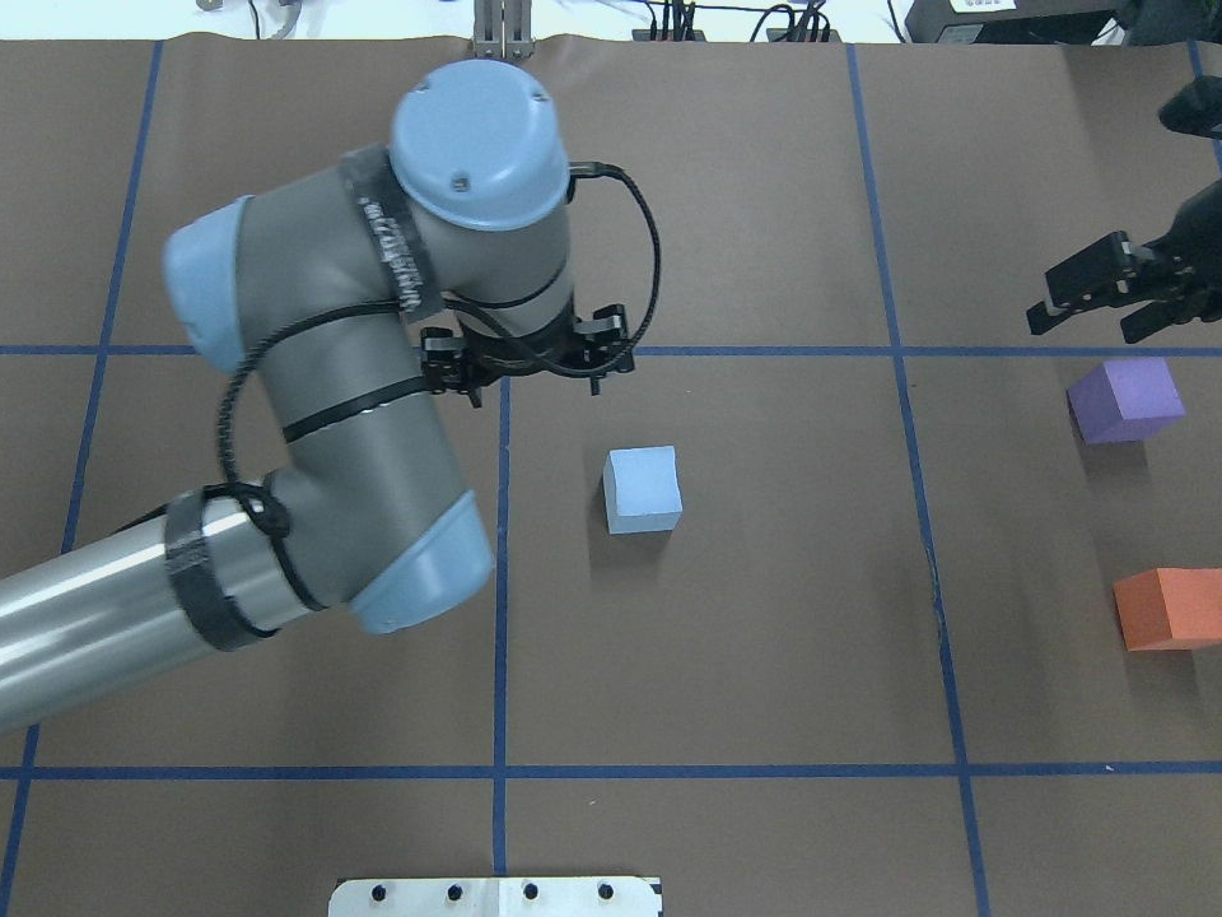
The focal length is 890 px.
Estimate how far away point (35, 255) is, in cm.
93.4
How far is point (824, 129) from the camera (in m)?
1.005
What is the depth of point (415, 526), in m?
0.416
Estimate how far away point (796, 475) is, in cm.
85.5
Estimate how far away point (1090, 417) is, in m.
0.860
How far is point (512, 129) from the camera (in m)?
0.389
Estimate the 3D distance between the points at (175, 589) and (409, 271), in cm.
18.5
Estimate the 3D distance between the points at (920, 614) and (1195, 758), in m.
0.251
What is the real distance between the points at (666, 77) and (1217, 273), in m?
0.623
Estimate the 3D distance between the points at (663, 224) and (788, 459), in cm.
28.7
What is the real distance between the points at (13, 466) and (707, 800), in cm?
70.8
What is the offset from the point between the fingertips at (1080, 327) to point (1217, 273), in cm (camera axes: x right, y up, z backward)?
1.0, 1.7, 12.5
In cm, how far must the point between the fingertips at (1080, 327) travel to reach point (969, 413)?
19.7
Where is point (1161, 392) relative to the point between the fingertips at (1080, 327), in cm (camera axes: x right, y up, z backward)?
15.4, -4.1, -12.6
